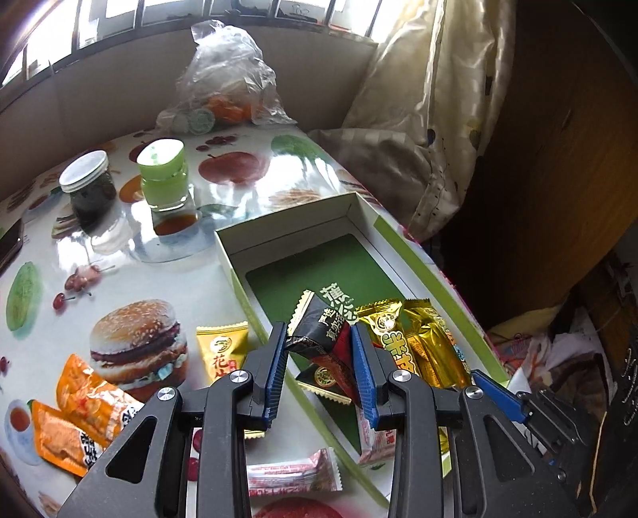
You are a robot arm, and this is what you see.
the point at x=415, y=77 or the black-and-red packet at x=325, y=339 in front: the black-and-red packet at x=325, y=339
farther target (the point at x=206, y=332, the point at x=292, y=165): the point at x=292, y=165
